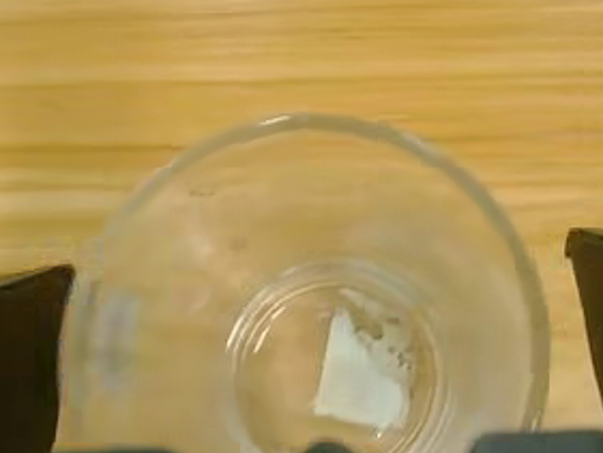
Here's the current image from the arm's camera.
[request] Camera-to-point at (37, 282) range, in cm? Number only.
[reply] 11.1
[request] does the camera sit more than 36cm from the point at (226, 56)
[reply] no
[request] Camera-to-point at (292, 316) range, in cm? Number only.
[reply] 17.5
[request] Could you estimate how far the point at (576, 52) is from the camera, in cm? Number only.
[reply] 18.8
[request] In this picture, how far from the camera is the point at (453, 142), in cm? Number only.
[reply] 18.4
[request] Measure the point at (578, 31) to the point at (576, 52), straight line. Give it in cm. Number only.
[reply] 0.7
